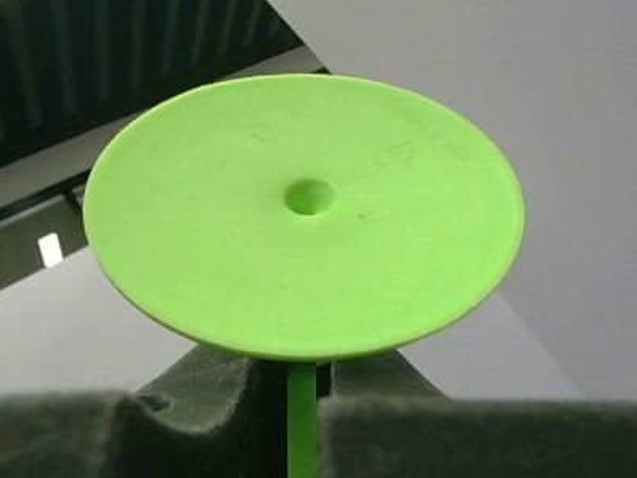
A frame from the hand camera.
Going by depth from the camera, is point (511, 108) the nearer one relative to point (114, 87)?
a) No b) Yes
b)

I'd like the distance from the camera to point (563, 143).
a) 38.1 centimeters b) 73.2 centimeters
b)

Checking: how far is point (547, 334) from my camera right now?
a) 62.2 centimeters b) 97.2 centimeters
b)

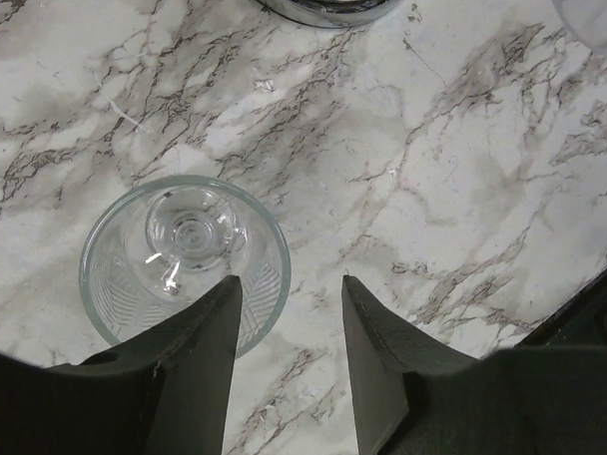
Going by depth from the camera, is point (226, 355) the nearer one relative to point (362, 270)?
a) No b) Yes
b)

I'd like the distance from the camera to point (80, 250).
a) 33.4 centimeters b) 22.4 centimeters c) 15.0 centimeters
b)

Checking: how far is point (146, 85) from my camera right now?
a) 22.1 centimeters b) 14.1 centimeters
a)

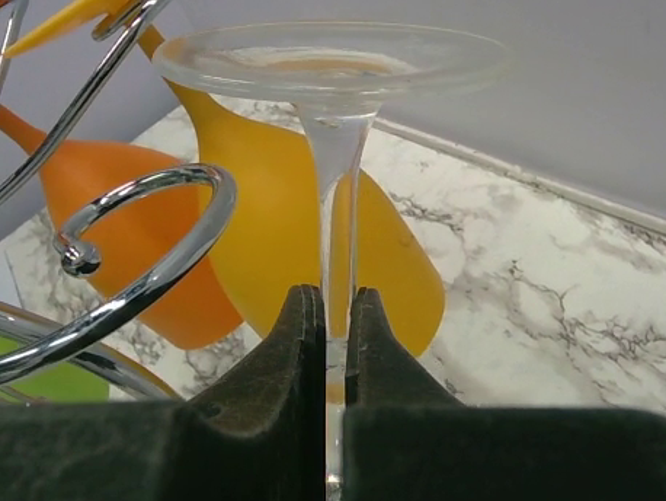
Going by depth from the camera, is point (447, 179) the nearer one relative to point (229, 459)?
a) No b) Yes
a)

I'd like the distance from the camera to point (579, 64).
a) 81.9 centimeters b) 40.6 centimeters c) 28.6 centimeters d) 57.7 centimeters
b)

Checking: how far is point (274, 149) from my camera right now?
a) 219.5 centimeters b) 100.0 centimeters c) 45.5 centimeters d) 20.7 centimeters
d)

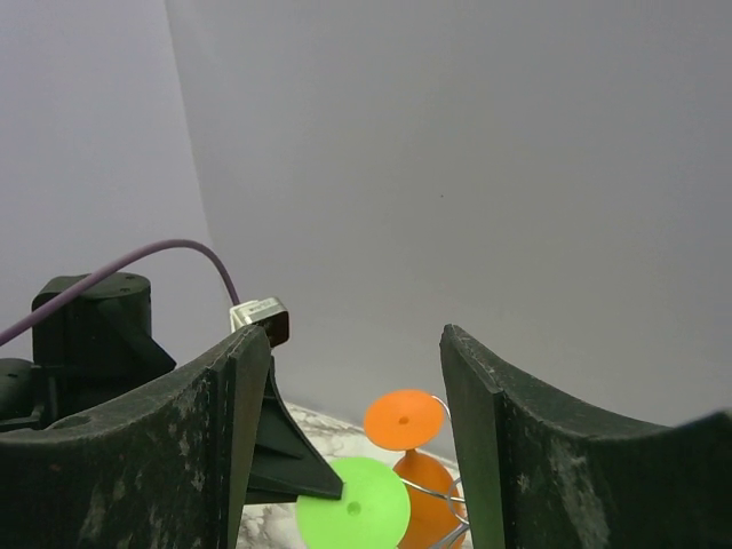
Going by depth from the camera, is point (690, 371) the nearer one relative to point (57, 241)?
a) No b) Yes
b)

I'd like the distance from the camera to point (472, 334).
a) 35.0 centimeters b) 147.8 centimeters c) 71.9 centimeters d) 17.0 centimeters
c)

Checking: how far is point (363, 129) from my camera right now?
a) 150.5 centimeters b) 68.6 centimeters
b)

